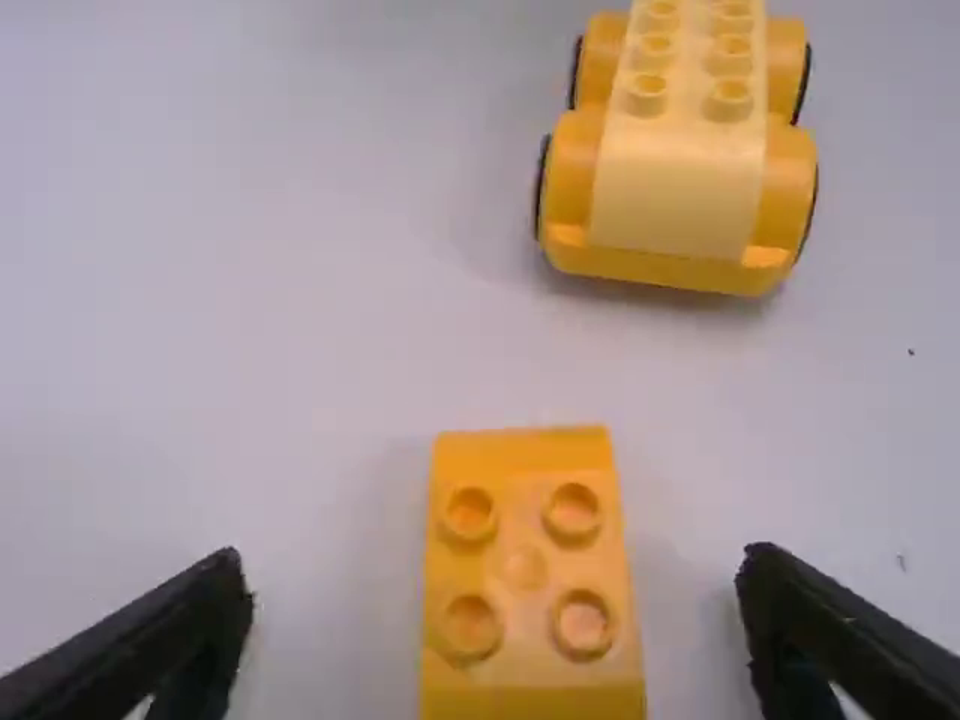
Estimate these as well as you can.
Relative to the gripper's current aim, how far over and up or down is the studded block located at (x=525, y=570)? 0.4 centimetres to the right / 0.6 centimetres up.
